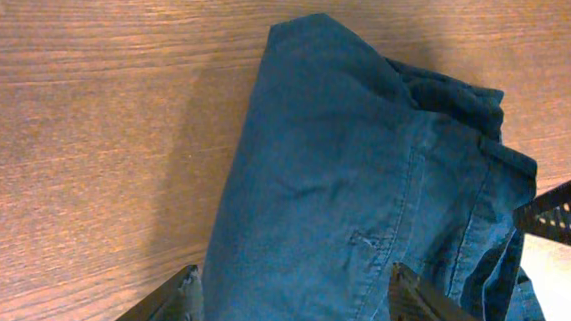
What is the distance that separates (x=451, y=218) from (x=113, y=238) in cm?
25.4

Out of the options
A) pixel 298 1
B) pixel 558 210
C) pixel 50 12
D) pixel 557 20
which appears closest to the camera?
pixel 558 210

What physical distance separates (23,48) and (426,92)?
30.9cm

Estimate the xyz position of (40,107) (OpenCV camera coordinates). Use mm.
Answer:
(-168, -36, 228)

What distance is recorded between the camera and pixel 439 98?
280 millimetres

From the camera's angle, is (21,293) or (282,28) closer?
(21,293)

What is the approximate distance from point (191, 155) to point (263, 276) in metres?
0.10

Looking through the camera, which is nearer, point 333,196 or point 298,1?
point 333,196

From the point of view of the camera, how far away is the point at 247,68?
263 mm

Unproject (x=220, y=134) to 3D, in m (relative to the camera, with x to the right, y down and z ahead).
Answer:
(-0.049, -0.020, 0.250)

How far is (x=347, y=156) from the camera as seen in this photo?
0.25 meters

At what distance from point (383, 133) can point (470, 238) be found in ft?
0.36

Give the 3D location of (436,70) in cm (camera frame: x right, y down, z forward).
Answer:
(14.2, -8.5, 30.0)

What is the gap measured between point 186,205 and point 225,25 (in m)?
0.14

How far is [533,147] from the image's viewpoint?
31.0 cm

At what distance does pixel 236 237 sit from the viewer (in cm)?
22.9

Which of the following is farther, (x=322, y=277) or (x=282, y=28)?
(x=282, y=28)

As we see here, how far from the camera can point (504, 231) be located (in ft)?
0.83

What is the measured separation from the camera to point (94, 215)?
225mm

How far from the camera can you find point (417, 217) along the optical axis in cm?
25.4

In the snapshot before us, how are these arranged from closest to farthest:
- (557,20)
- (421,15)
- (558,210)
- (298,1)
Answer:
(558,210), (298,1), (421,15), (557,20)

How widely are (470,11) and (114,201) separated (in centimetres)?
36.4

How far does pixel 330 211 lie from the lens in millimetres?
244
